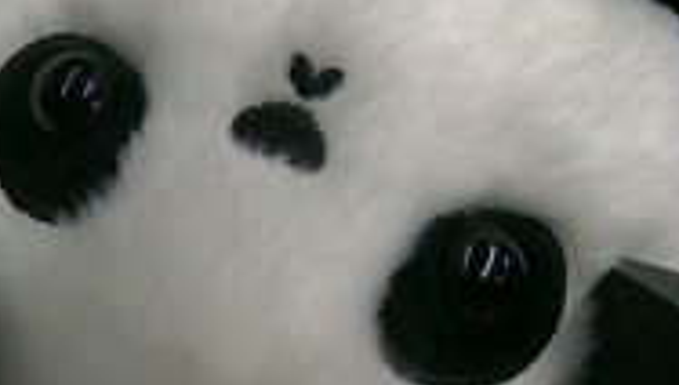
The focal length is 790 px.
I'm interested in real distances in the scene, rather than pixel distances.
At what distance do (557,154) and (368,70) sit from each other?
0.02 metres

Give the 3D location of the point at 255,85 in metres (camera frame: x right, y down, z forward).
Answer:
(-0.008, -0.010, 0.076)

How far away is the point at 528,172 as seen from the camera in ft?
0.27

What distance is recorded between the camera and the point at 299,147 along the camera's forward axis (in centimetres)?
7.5

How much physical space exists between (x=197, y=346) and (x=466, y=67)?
44 mm

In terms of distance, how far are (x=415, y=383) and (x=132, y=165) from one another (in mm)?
35

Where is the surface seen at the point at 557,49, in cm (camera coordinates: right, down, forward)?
(2.4, -1.6, 9.5)

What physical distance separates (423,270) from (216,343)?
0.02m

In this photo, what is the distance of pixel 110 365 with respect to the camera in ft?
0.24

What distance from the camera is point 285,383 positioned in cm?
7.6

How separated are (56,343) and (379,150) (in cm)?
3.7

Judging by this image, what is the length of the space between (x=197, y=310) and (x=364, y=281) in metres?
0.02

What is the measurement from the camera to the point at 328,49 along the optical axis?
0.252 ft

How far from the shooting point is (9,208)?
0.08 meters

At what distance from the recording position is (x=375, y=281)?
0.252 feet

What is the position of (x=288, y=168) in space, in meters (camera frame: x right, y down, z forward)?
(-0.005, -0.002, 0.074)

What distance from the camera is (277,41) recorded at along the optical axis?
7.6 centimetres

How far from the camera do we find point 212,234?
0.243 ft
